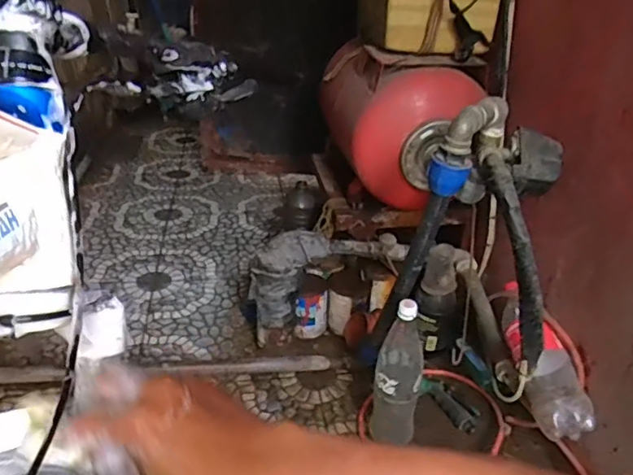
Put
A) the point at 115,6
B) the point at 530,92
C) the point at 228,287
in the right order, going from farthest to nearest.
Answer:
the point at 115,6 > the point at 228,287 > the point at 530,92

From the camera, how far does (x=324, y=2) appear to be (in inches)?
70.51

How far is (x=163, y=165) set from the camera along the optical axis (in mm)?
2281

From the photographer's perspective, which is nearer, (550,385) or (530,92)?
(550,385)

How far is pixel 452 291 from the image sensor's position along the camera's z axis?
3.924 ft

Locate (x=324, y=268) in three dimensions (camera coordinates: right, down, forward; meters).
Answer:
(0.019, 0.077, 1.397)

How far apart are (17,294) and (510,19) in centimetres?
106.6

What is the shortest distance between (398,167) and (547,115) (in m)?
0.291

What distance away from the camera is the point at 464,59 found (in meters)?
1.111

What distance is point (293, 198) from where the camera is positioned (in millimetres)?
1425

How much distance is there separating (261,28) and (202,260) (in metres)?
0.837

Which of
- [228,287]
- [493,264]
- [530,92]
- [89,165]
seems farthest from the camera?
[89,165]

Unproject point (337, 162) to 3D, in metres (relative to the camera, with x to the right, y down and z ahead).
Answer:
(0.054, -0.197, 1.454)

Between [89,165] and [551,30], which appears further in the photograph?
[89,165]

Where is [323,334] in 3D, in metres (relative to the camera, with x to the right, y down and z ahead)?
(0.017, 0.238, 1.358)

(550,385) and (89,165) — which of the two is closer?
(550,385)

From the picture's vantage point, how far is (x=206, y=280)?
154.2 cm

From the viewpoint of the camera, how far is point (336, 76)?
1320 mm

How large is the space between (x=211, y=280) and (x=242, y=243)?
0.203 metres

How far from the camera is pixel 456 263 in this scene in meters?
1.193

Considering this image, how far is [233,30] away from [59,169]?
1.695m

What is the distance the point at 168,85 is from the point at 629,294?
687 millimetres

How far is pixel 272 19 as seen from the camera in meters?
1.862
